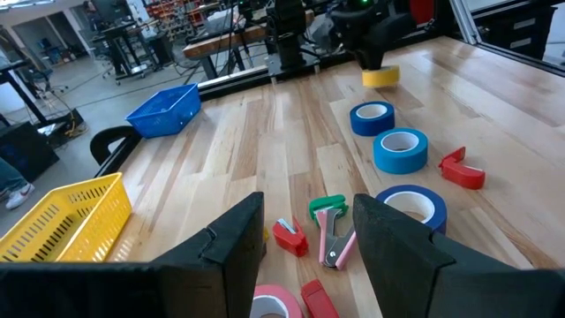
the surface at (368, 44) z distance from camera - 47 centimetres.
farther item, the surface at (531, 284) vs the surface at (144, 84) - The surface at (144, 84).
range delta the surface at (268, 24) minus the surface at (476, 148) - 34 centimetres.
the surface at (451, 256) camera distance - 6 centimetres.
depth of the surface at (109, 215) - 35 centimetres.
